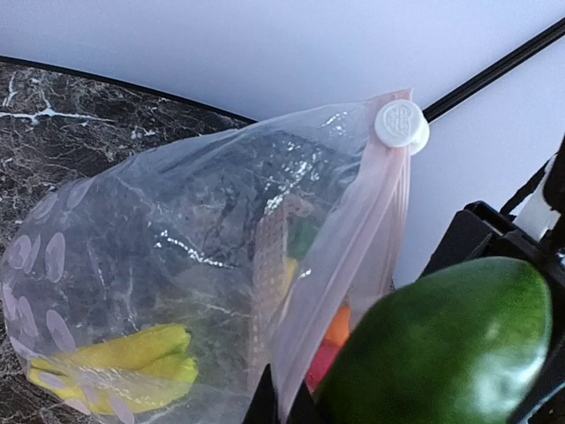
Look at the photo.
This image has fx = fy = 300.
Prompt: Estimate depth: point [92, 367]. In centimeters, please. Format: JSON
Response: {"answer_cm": 21.7}

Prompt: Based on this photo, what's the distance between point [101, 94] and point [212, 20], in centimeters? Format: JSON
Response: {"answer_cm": 20.7}

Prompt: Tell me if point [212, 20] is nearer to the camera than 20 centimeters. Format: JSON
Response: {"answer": false}

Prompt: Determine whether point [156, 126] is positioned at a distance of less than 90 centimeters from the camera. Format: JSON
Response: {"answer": true}

